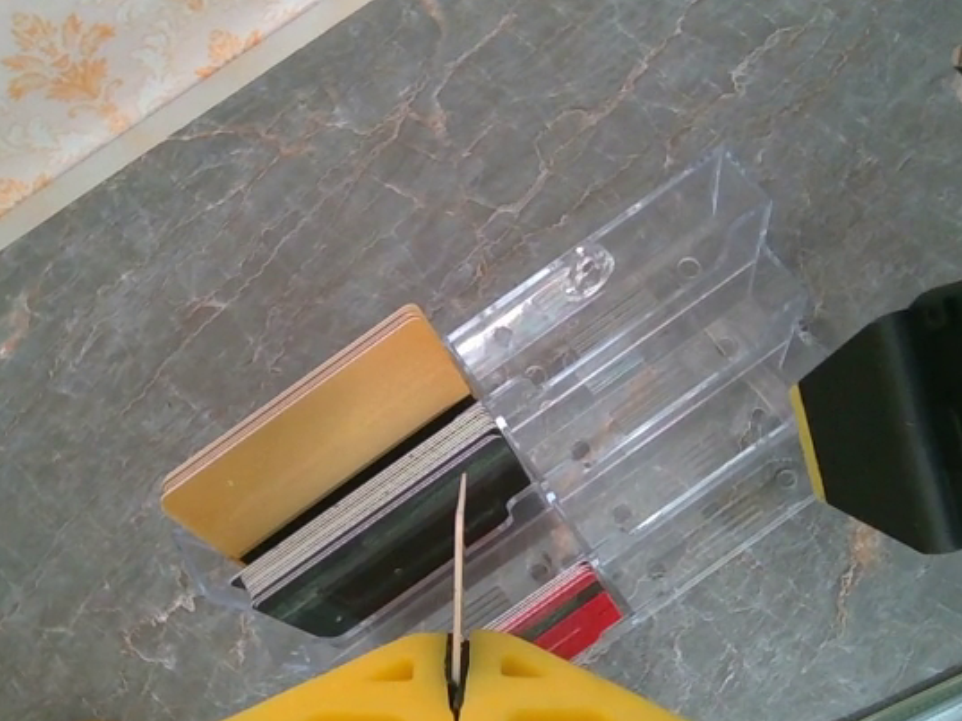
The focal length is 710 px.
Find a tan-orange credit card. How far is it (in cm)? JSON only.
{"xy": [393, 379], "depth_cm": 19.1}
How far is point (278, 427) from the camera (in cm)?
18.7
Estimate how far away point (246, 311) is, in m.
0.333
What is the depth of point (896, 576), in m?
0.257
